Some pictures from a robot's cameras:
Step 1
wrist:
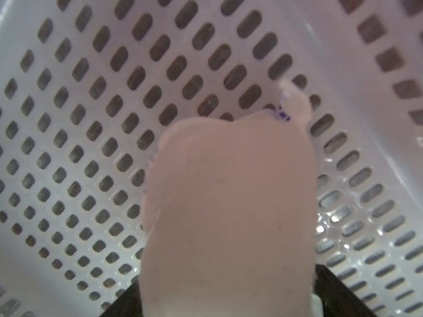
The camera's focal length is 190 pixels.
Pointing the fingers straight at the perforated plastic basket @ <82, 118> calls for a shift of 74 mm to the left and 66 mm up.
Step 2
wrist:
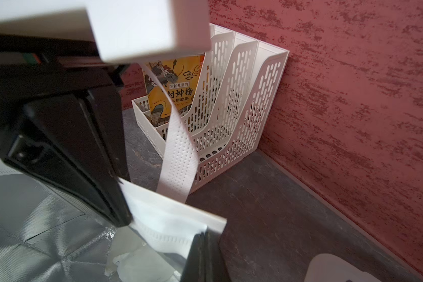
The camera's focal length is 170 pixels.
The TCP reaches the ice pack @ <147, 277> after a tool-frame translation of 90 mm to the left, 207 mm down and 92 mm forward.
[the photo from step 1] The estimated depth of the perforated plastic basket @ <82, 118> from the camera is 92 mm.
